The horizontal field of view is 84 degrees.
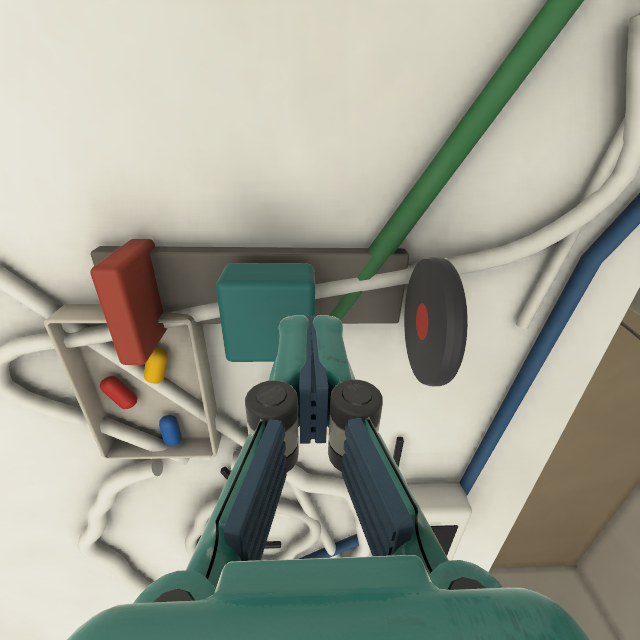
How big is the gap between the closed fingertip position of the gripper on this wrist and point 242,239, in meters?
0.11

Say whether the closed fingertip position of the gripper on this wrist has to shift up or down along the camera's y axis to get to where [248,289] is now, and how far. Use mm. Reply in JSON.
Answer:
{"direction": "up", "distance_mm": 30}

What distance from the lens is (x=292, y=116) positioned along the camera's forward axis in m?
0.18

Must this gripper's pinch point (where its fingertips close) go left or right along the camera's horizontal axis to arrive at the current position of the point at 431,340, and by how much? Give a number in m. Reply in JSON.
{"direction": "right", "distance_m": 0.060}

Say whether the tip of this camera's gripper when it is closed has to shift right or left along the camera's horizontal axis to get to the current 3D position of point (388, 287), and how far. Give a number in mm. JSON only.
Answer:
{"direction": "right", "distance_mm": 47}

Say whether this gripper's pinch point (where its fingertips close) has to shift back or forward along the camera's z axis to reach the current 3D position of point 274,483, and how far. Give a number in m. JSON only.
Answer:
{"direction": "back", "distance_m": 0.044}

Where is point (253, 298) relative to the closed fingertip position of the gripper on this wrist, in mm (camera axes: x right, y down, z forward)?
(-30, -26, 41)

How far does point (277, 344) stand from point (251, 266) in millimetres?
45

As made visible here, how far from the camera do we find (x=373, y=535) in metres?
0.08

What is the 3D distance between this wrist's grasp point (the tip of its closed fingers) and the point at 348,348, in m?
0.13

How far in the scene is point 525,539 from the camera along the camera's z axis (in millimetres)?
1832

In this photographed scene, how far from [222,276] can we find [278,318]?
0.116 feet

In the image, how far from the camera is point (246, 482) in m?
0.08

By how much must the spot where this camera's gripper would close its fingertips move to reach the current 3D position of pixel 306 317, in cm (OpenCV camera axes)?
(-0.2, -1.6, 0.3)

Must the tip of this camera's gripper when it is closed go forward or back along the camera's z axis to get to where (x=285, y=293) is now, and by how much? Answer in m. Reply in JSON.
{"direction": "forward", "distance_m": 0.040}

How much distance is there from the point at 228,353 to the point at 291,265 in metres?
0.06

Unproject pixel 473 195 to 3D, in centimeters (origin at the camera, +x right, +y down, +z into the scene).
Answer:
(9.1, -7.4, 20.9)

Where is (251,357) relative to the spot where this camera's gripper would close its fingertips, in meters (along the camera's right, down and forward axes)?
(-0.035, 0.005, 0.059)

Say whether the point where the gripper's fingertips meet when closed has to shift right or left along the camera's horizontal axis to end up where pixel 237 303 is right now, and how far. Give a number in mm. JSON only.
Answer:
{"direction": "left", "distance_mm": 38}

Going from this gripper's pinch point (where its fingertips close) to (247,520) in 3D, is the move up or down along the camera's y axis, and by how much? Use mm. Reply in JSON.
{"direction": "down", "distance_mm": 25}
